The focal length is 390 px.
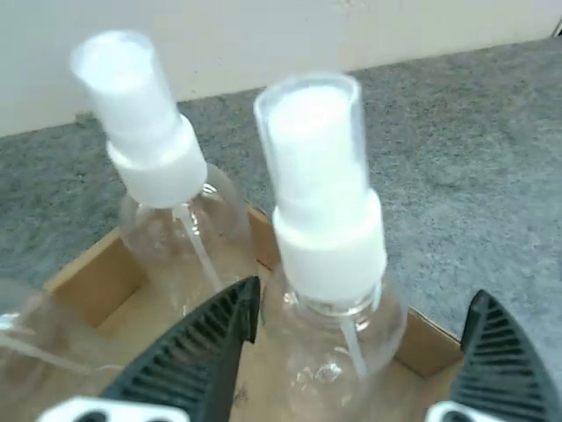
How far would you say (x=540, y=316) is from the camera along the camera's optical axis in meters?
0.191

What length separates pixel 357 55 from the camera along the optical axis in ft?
0.963

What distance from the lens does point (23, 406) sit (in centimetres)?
17.6

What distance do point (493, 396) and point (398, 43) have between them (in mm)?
267

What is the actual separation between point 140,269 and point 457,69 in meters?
0.254

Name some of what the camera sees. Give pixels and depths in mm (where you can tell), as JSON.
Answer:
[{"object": "cardboard box", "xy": [87, 272], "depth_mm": 178}, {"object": "capped bottle", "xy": [328, 263]}]

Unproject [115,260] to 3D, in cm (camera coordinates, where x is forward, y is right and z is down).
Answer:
(19.0, -8.4, 2.3)

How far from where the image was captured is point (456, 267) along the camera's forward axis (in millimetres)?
207

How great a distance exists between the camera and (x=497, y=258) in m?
0.207

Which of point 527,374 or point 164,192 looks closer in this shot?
point 527,374

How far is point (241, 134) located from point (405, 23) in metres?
0.137

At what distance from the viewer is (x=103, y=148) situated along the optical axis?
279mm

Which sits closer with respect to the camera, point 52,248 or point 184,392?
point 184,392

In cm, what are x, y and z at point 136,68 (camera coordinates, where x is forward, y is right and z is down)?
(8.1, -3.2, -2.9)

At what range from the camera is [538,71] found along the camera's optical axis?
285 millimetres

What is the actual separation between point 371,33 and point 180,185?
0.225 metres

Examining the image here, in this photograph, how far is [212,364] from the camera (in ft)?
0.300

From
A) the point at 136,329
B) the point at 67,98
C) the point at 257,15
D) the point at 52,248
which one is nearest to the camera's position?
the point at 136,329
